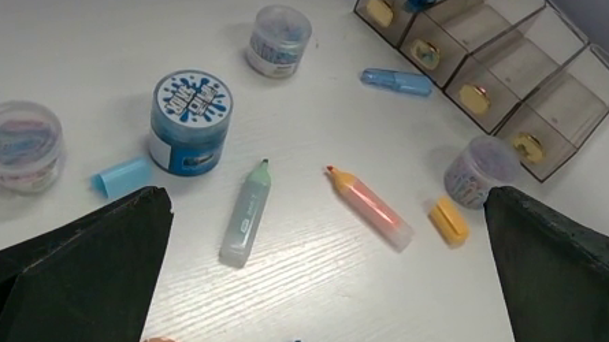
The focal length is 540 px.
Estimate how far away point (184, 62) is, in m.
0.54
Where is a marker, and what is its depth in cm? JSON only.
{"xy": [241, 231], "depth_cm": 43.7}
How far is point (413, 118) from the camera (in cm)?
60.0
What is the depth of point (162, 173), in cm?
45.5
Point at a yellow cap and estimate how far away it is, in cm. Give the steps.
Pixel: (445, 215)
Edge pixels: (437, 203), (462, 242)
Apparent span = sqrt((462 - 437)^2 + (242 - 203)^2) = 46 px
True span ≈ 4.3 cm
Distance = focal length * true span / apparent span = 540 * 4.3 / 46 = 50.5 cm
